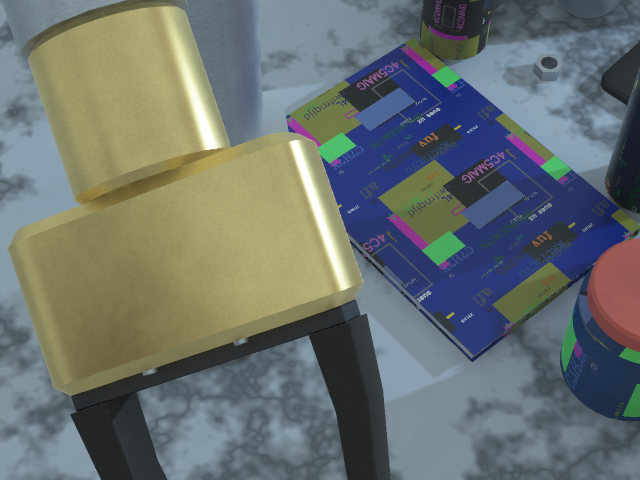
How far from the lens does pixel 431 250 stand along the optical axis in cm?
81.7

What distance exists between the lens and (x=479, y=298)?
31.30 inches

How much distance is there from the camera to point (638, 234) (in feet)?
2.748

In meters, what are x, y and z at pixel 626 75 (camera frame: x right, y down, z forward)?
(0.233, -0.125, 0.913)

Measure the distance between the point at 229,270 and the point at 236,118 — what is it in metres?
0.243

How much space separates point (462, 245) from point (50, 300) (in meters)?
0.458

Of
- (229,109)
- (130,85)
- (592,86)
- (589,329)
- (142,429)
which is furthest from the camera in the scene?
(592,86)

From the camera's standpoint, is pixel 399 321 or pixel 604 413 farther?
pixel 399 321

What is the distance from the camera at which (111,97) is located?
387mm

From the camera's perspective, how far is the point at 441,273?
2.646 feet

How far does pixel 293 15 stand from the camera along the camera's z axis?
37.83 inches

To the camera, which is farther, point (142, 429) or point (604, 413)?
point (604, 413)

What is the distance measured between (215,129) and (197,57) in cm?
2.7

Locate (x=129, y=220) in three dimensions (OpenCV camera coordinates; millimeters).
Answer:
(-62, -6, 393)

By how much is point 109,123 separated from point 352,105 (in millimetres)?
517

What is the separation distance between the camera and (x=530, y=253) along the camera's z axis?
81.6 cm

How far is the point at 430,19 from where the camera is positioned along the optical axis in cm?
90.6
